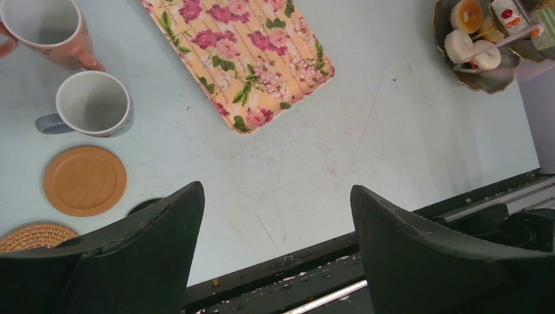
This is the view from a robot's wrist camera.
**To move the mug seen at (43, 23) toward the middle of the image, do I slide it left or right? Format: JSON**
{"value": "right"}

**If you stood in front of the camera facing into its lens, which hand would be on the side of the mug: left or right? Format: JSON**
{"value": "right"}

